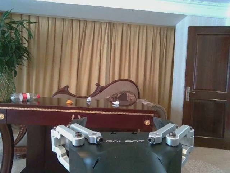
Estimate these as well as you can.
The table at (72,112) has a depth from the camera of 1.04 m.
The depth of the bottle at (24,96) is 1.12 m.
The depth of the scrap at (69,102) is 1.14 m.
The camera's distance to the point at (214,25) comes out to 2.49 m.
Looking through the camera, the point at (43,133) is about 1.43 m away.
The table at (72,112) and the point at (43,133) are 0.63 m apart.
